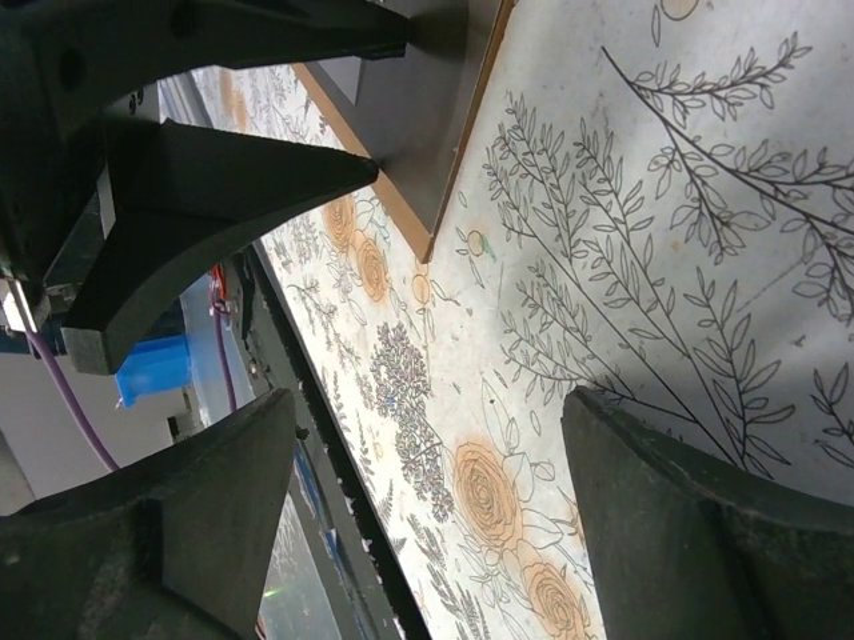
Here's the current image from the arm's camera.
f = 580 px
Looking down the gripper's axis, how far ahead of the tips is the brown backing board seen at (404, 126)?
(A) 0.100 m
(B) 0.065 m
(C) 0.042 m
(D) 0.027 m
A
